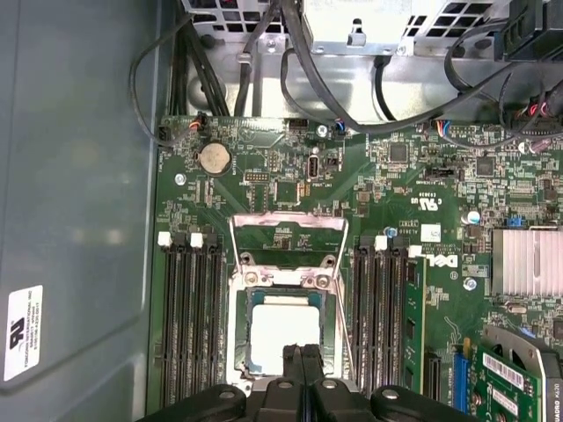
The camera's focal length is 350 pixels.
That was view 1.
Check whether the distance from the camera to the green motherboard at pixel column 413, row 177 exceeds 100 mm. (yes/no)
yes
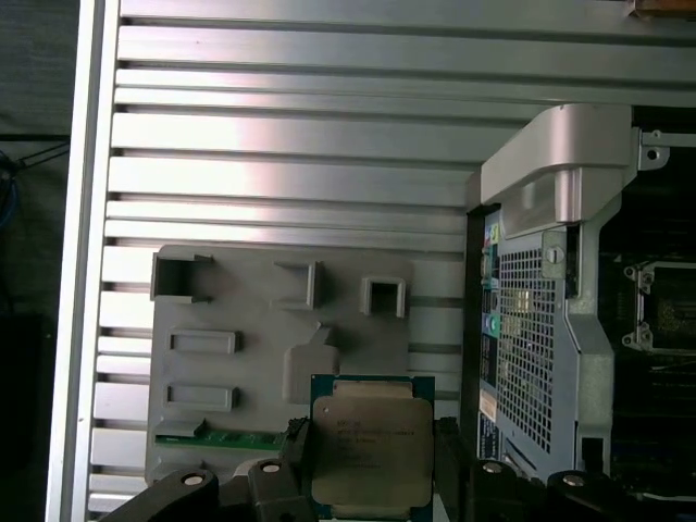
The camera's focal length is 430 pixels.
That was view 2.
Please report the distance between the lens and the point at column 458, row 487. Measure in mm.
113
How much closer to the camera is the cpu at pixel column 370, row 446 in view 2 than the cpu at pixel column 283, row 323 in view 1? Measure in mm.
70
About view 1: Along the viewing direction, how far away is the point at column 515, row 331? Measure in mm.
183
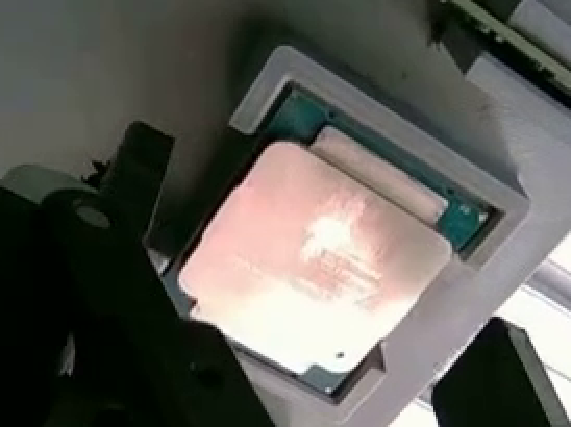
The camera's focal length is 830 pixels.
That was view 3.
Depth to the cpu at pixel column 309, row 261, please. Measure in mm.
160
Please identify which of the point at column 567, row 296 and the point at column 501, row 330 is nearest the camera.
point at column 501, row 330
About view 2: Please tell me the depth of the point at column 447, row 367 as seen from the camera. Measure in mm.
369
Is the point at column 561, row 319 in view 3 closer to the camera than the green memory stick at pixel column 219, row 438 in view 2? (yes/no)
yes
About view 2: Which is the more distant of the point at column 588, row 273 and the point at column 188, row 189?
point at column 188, row 189
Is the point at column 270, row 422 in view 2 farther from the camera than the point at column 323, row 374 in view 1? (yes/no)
yes
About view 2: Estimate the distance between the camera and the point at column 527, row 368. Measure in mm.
260
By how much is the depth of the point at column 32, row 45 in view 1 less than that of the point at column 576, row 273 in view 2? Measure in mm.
93
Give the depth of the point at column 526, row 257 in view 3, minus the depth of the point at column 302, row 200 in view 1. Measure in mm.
-57
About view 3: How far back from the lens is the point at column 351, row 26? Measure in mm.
155
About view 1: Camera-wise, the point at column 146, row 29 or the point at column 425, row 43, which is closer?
point at column 146, row 29
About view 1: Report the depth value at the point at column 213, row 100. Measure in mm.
247
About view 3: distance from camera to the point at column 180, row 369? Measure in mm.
85
